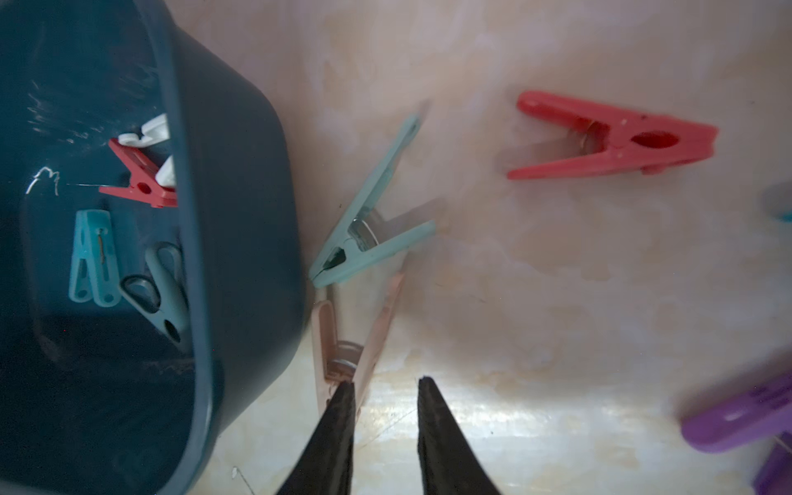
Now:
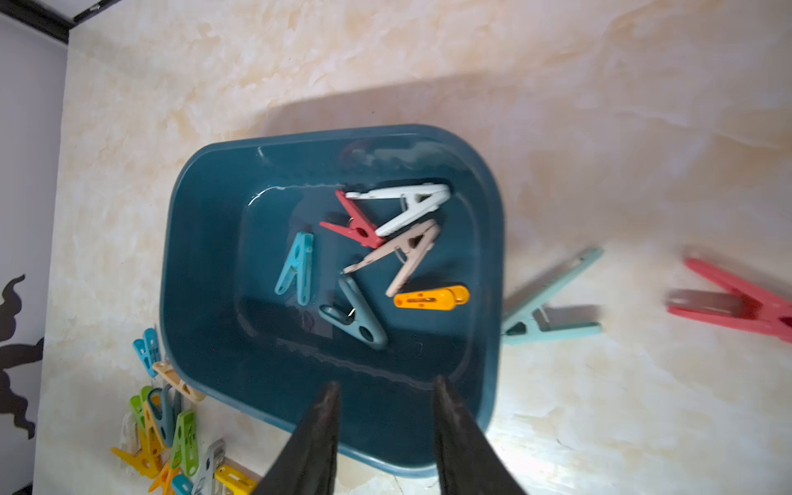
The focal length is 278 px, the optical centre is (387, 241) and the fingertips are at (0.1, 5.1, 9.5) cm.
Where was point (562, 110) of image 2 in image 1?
out of view
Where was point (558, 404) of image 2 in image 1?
[413, 347]
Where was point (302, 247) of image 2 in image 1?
[87, 230]
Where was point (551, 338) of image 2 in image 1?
[374, 256]
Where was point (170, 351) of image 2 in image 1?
out of view
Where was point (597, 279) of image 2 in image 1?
[427, 165]
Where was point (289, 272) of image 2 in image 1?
[81, 267]
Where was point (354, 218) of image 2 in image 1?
[133, 171]
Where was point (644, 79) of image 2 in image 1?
out of view
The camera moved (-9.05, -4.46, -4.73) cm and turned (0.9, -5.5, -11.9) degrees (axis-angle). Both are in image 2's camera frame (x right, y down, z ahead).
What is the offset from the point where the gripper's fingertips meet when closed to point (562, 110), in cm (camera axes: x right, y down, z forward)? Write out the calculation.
In image 1: out of view, so can't triangulate
Estimated depth ≈ 17.6 cm
Right of the camera ≈ 11.1 cm
Down from the camera ≈ -7.7 cm
From the fingertips = (right, down, depth) - fingertips = (11.1, -7.7, 17.6) - (0.1, 5.1, 9.5) = (11.0, -12.8, 8.1) cm
Between the fingers? no
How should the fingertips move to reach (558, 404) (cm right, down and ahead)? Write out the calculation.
In image 1: (413, 347)
Lens distortion: small
With the camera's turn undone = (413, 347) rotated by (-0.9, 5.5, 11.9) degrees = (417, 359)
Shift in x = 417 - 558 = -141 px
Pixels from centre = 417 - 387 = 30 px
Depth = (focal length * move right - pixels from centre * move ahead) / shift = (278 * (-9.05) - 30 * (-4.73)) / (-141) = (-2515.9 - (-141.9)) / (-141) = -2374 / (-141) = 16.8 cm
Right of the camera ≈ 10.3 cm
Down from the camera ≈ 9.2 cm
From the fingertips = (right, down, depth) - fingertips = (10.3, 9.2, 16.8) - (0.1, 5.1, 9.5) = (10.2, 4.1, 7.3) cm
Between the fingers? no
